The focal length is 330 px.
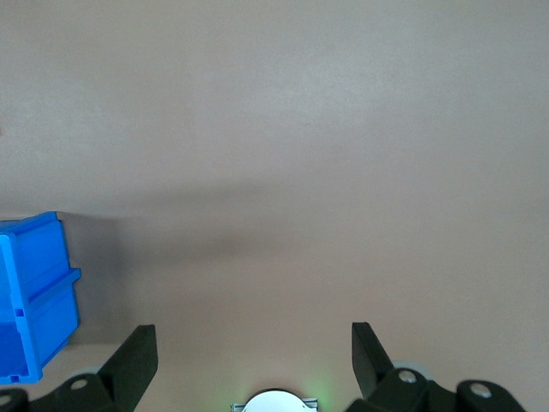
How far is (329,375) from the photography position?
2.290 feet

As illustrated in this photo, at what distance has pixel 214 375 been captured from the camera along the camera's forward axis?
698 mm

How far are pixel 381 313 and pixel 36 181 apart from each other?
27.83 inches

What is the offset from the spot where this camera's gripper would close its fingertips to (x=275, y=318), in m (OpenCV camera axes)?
(0.009, 0.163, 0.505)

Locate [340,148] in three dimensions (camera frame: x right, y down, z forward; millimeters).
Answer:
(115, -106, 595)

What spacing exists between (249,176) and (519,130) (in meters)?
0.491

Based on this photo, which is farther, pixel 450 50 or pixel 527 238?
pixel 527 238

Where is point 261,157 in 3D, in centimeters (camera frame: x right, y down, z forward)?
(-2.7, -9.0, 59.8)

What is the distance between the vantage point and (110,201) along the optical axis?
615 millimetres

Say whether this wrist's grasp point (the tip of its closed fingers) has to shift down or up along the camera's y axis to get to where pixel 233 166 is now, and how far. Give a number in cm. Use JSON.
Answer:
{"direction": "up", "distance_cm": 13.3}

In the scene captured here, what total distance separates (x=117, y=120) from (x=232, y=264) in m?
0.334

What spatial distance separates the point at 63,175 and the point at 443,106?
69.4 centimetres

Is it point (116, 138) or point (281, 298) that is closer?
point (116, 138)

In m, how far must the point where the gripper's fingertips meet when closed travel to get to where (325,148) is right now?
0.472

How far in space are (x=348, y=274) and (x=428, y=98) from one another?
35.2 cm

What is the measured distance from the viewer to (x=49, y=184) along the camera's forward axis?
1.993ft

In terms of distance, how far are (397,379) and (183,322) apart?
2.091ft

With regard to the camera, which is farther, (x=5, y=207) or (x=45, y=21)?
(x=5, y=207)

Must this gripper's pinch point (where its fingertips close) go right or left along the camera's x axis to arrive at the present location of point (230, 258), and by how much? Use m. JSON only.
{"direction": "left", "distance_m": 0.078}

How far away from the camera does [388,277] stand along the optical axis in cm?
65.0

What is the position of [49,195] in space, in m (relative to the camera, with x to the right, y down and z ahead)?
(-0.423, -0.022, 0.612)

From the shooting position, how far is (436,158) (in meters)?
0.599

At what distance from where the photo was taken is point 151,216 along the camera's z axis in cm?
62.2

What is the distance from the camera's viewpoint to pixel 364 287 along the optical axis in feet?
2.147

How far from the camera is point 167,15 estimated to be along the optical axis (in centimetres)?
54.5
